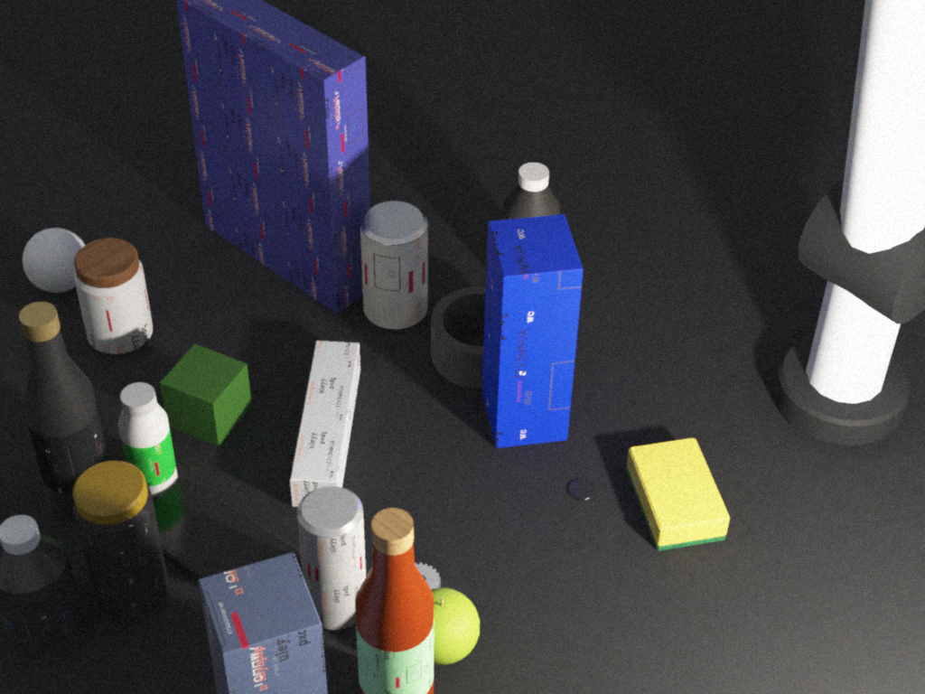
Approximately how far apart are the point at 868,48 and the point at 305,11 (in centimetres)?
98.4

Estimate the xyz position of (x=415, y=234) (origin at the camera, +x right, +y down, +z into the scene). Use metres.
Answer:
(-0.045, -0.109, 1.521)

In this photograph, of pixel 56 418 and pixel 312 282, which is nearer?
pixel 56 418

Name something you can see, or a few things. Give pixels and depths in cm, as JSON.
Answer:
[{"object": "block", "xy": [206, 394], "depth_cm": 145.0}, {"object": "can", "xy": [332, 552], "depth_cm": 125.6}]

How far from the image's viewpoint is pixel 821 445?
1.50m

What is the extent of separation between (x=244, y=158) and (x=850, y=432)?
2.147 feet

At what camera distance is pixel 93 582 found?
4.315 feet

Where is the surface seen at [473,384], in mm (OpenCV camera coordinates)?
(11, 37, 1538)

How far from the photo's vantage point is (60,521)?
1.41 metres

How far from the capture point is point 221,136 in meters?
1.59

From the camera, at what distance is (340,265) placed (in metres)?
1.58

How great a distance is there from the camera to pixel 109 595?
1.31m

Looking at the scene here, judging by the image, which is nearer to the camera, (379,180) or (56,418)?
(56,418)

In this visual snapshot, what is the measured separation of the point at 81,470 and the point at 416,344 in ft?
1.23

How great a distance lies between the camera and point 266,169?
5.119ft

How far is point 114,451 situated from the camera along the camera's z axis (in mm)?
1476

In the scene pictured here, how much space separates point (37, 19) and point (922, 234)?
3.896 feet
